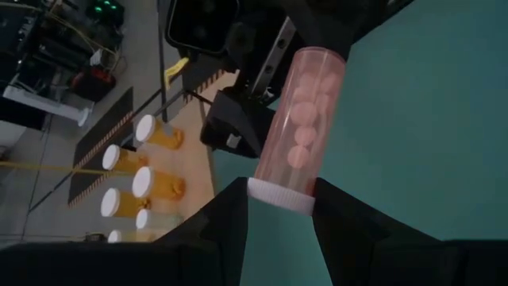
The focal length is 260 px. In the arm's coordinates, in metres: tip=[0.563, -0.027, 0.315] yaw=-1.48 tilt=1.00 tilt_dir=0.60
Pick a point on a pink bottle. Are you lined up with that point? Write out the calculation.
Pink bottle: pixel (300, 130)
Spot straight below the gripper: (280, 190)
Gap right in the image ≈ 0.019 m
Gap up in the image ≈ 0.014 m
Image right, in the arm's axes = (cos(yaw), sin(yaw)) = (cos(-1.48), sin(-1.48)) = (0.091, -0.996)
Image up, in the arm's axes = (-sin(yaw), cos(yaw)) = (0.996, 0.091)
Move = gap right * image right + gap up * image up = 0.019 * (0.091, -0.996) + 0.014 * (0.996, 0.091) = (0.016, -0.018) m
Goal = tip + move = (0.563, -0.027) + (0.016, -0.018) = (0.579, -0.045) m
Distance to move = sqrt(0.016^2 + (-0.018)^2) = 0.024 m
Lined up (within 0.02 m)? 0.024 >= 0.02, so no
